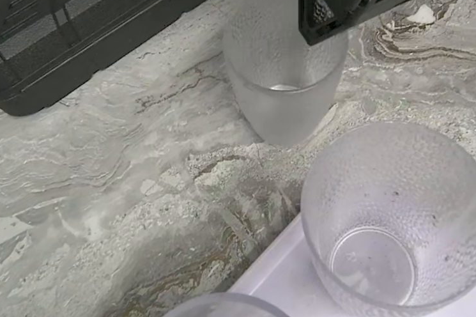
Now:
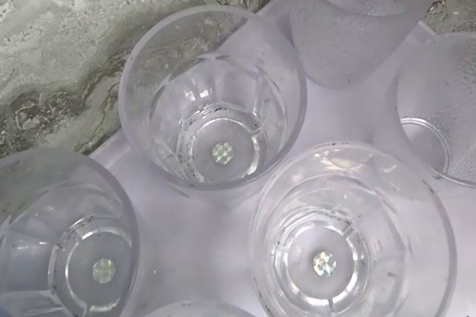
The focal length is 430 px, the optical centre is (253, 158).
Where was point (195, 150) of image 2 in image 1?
out of view
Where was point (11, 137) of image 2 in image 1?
out of view
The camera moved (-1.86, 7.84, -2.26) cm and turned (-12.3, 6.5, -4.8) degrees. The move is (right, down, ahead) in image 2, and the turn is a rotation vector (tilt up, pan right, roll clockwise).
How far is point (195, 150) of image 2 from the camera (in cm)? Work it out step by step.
In image 1: out of view, so can't triangulate
Depth by eye ≈ 27.0 cm
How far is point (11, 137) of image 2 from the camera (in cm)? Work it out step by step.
In image 1: out of view, so can't triangulate
Depth by eye ≈ 28.0 cm
